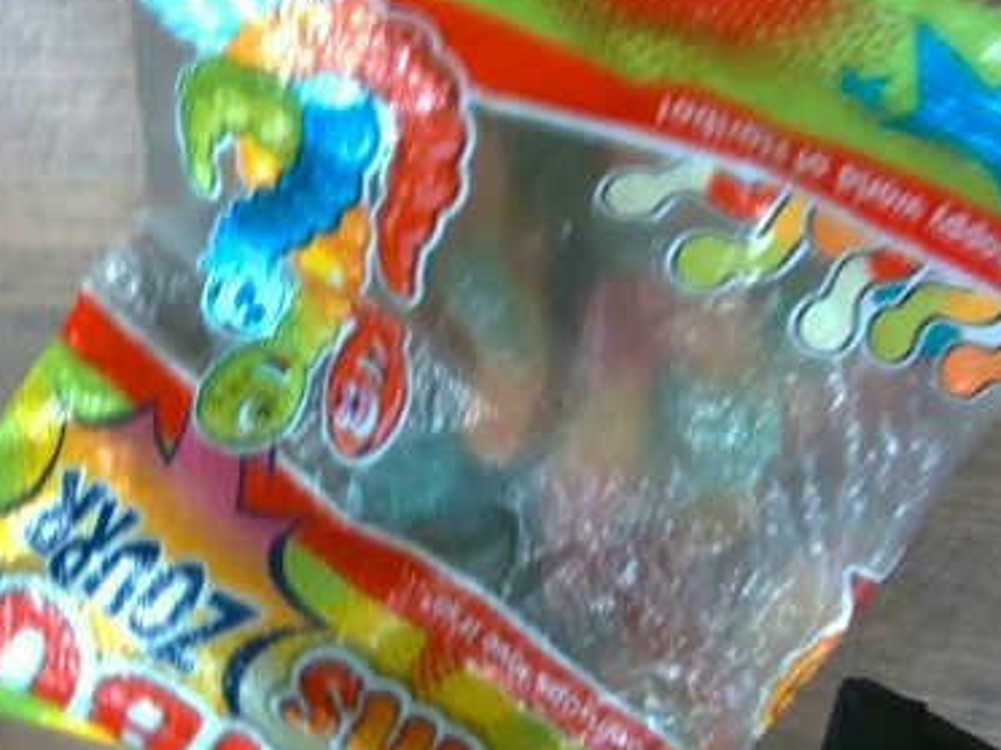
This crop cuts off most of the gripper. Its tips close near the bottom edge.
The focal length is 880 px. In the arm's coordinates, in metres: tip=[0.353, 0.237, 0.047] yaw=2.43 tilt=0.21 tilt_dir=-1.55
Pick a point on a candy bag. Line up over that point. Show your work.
Candy bag: pixel (647, 211)
Where the gripper would land: (435, 584)
Gap right in the image: about 0.027 m
Gap up in the image: about 0.052 m
Image right, in the arm's axes = (cos(yaw), sin(yaw)) = (cos(2.43), sin(2.43)) = (-0.757, 0.653)
Image up, in the arm's axes = (-sin(yaw), cos(yaw)) = (-0.653, -0.757)
Move = gap right * image right + gap up * image up = 0.027 * (-0.757, 0.653) + 0.052 * (-0.653, -0.757) = (-0.054, -0.022) m
New position = tip + move = (0.353, 0.237) + (-0.054, -0.022) = (0.299, 0.215) m
Length of the move = sqrt((-0.054)^2 + (-0.022)^2) = 0.058 m
Lined up before moving (within 0.02 m)? 0.058 >= 0.02, so no
